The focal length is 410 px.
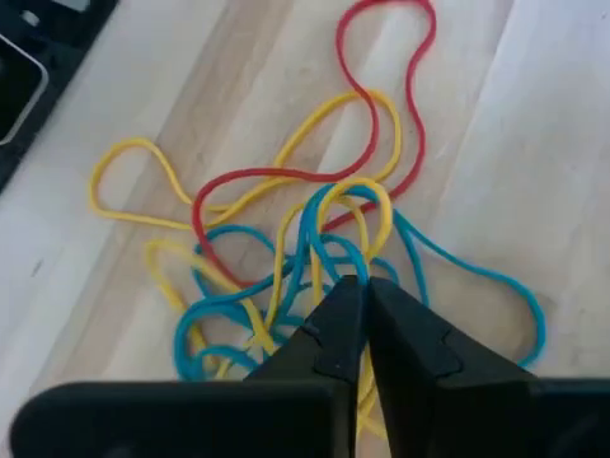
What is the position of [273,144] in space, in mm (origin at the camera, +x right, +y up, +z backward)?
(-12, 33, -162)

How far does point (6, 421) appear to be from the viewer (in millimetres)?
158

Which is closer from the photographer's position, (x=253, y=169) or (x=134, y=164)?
(x=253, y=169)

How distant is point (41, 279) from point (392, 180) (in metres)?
0.14

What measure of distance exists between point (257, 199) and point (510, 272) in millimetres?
91

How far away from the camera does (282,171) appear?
0.503ft

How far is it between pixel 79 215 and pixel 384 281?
0.14m

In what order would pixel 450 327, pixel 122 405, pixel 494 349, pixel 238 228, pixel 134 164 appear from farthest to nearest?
pixel 134 164, pixel 238 228, pixel 494 349, pixel 450 327, pixel 122 405

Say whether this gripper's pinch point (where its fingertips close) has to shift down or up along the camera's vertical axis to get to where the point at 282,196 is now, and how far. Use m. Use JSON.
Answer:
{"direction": "up", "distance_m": 0.030}

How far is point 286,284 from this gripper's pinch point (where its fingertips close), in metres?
0.04

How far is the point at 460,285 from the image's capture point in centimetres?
12.6

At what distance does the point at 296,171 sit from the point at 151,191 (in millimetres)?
62

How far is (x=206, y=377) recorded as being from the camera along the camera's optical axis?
14.1cm

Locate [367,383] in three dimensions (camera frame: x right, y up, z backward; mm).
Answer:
(19, -47, -124)

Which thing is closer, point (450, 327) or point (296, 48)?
point (450, 327)

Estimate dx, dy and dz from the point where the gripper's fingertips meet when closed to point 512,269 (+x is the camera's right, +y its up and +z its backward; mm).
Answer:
(46, 5, -15)

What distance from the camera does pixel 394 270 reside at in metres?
0.13

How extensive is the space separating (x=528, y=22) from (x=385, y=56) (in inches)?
2.11

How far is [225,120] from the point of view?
0.17 metres

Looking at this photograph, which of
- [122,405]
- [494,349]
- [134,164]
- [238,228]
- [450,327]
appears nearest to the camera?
[122,405]

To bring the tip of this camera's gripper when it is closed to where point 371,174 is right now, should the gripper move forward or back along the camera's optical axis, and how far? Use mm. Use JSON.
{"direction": "forward", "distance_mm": 38}

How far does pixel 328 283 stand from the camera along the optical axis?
136mm

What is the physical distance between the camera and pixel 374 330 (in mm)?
93

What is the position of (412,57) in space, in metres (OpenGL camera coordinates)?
(0.041, 0.065, -0.156)

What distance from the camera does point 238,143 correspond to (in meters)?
0.17

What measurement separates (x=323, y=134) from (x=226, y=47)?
0.219ft

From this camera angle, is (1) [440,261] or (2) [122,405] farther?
(1) [440,261]
